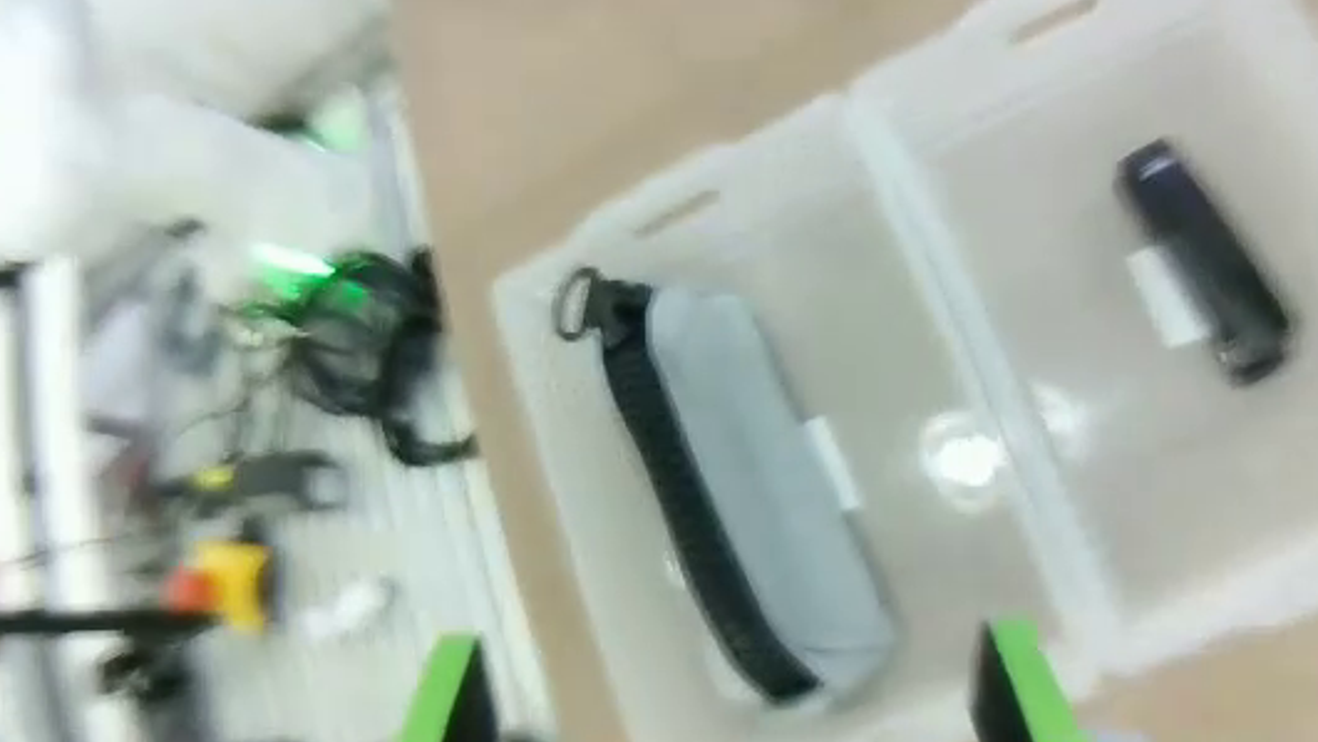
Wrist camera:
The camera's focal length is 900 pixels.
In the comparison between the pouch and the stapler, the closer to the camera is the stapler.
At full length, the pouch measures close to 215 millimetres.
